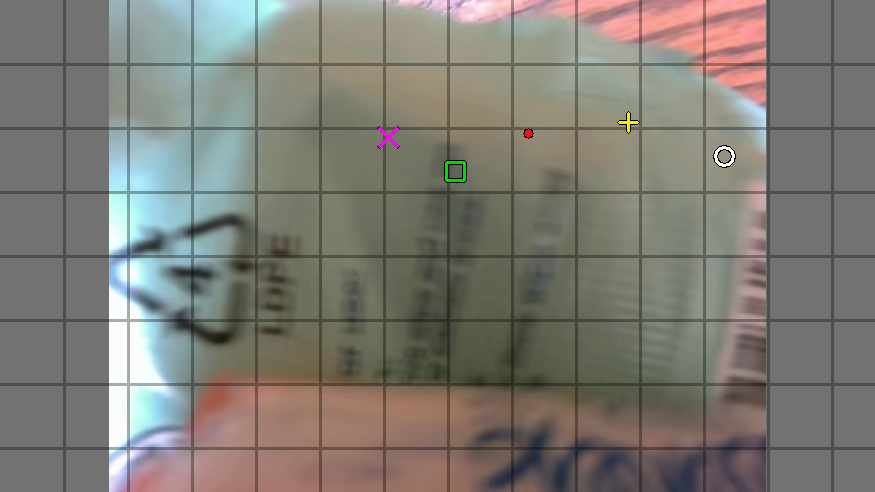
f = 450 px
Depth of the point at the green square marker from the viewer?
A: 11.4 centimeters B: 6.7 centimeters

A: 11.4 centimeters

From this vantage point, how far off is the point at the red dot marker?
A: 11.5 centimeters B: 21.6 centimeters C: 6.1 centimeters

A: 11.5 centimeters

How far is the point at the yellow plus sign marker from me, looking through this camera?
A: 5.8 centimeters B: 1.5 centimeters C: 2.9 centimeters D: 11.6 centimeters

D: 11.6 centimeters

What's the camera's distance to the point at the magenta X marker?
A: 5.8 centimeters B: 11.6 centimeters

B: 11.6 centimeters

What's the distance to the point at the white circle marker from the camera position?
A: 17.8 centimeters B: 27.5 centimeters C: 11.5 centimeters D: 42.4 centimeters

C: 11.5 centimeters

